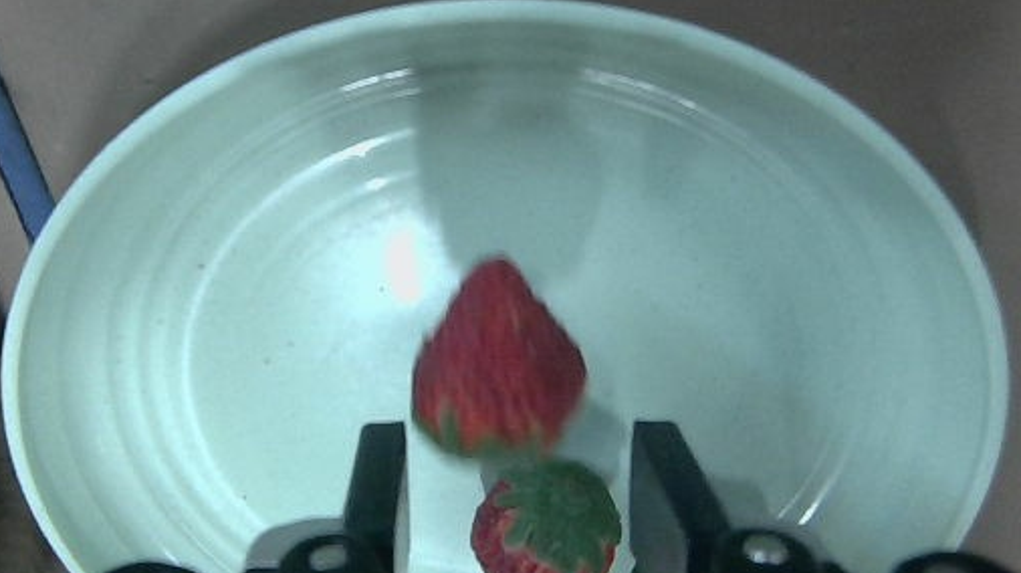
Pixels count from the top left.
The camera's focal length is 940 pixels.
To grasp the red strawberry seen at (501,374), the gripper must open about 3.0 cm.
